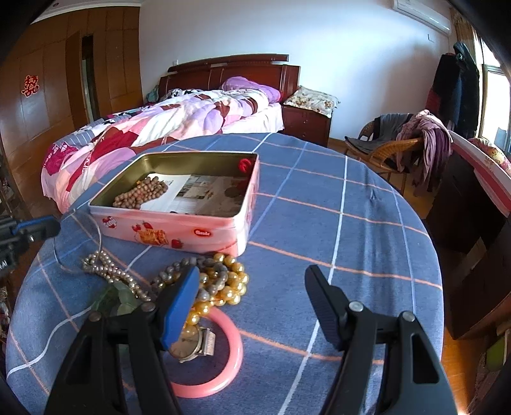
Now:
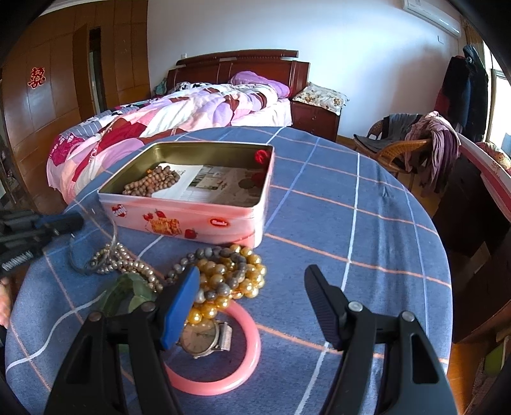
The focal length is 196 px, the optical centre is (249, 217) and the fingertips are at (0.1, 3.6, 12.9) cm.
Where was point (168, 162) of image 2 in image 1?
[156, 172]
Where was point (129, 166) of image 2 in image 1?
[119, 178]
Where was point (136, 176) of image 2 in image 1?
[126, 187]
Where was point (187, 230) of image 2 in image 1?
[174, 240]
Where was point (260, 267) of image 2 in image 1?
[243, 275]
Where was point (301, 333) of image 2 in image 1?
[283, 339]
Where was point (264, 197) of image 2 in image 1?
[245, 206]
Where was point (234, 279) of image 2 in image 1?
[214, 287]
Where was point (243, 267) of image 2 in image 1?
[224, 275]
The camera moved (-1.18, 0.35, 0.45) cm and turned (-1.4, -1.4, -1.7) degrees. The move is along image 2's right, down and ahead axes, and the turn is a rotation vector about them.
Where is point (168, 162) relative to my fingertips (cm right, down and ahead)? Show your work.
Same point in image 1: (156, 172)
Lens distortion: too large to triangulate
Estimated depth ≈ 30.9 cm
Right of the camera ≈ -14.0 cm
Down from the camera ≈ -9.5 cm
From the fingertips = (right, down, depth) − fingertips = (-14.0, -9.5, 30.9) − (0.1, 3.6, 12.9) = (-14.1, -13.1, 18.0) cm
Between the fingers? no
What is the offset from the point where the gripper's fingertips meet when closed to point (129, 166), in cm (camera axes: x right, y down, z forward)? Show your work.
Same point in image 1: (119, 178)
Lens distortion: too large to triangulate
Estimated depth ≈ 23.3 cm
Right of the camera ≈ -16.9 cm
Down from the camera ≈ -7.3 cm
From the fingertips = (right, down, depth) − fingertips = (-16.9, -7.3, 23.3) − (0.1, 3.6, 12.9) = (-17.0, -10.9, 10.4) cm
Between the fingers? no
